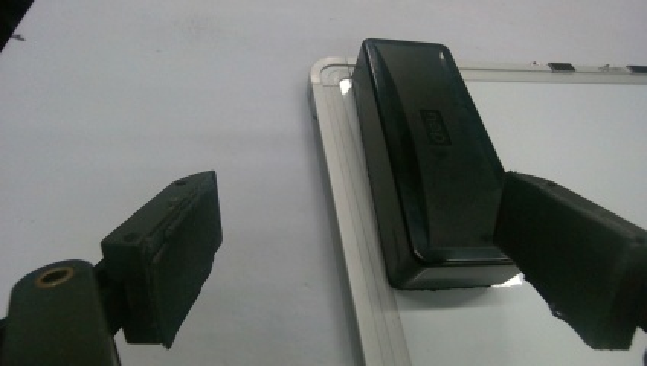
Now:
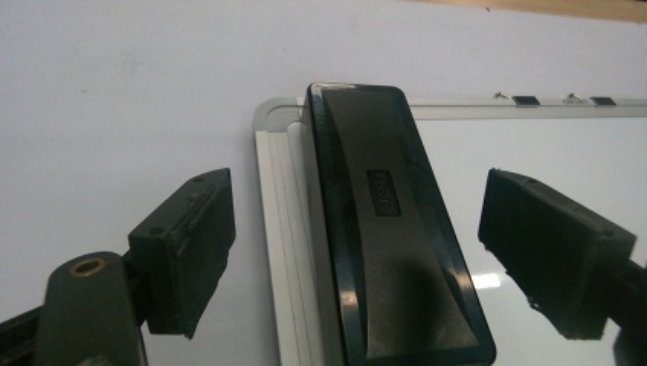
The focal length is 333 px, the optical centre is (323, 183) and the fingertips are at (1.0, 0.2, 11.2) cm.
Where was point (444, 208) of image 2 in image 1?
[490, 142]
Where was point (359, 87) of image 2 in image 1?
[409, 44]
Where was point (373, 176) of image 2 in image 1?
[425, 114]
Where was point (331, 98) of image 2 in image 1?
[384, 51]
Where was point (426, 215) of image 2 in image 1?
[474, 147]
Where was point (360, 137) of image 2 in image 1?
[412, 83]
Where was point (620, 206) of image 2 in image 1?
out of view
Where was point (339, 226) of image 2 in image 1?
[399, 153]
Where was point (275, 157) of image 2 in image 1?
[331, 107]
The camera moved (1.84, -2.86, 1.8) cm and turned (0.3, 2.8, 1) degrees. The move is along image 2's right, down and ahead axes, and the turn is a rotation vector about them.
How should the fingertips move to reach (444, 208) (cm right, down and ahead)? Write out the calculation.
Match in image 1: (490, 142)
Lens distortion: small
Without the rotation = (490, 142) rotated by (-0.3, -2.8, -1) degrees = (469, 142)
Disparity in y = 142 - 208 = -66 px
Pixels from centre = 142 - 183 = -41 px
Depth = (focal length × move down - pixels from centre × move ahead) / disparity = (333 × (-2.86) - (-41) × 1.8) / (-66) = (-952.38 - (-73.8)) / (-66) = -878.58 / (-66) = 13.3 cm
Right of the camera = (x - centre x) × depth / focal length = (444 - 323) × 13.3 / 333 = 4.8 cm
Down from the camera = (y - centre y) × depth / focal length = (208 - 183) × 13.3 / 333 = 1.0 cm
Offset = (right, down, depth) - fingertips = (4.8, 1.0, 13.3) - (1.0, 0.2, 11.2) = (3.8, 0.8, 2.1) cm
Is that point where the fingertips would close? no
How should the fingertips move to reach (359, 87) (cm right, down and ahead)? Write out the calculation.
Match in image 1: (409, 44)
Lens distortion: small
Without the rotation = (409, 44) rotated by (-0.3, -2.8, -1) degrees = (389, 46)
Disparity in y = 46 - 87 = -41 px
Pixels from centre = 46 - 183 = -137 px
Depth = (focal length × move down - pixels from centre × move ahead) / disparity = (333 × (-2.86) - (-137) × 1.8) / (-41) = (-952.38 - (-246.6)) / (-41) = -705.78 / (-41) = 17.2 cm
Right of the camera = (x - centre x) × depth / focal length = (359 - 323) × 17.2 / 333 = 1.9 cm
Down from the camera = (y - centre y) × depth / focal length = (87 - 183) × 17.2 / 333 = -5.0 cm
Offset = (right, down, depth) - fingertips = (1.9, -5.0, 17.2) - (1.0, 0.2, 11.2) = (0.9, -5.2, 6.0) cm
Is that point where the fingertips would close? no
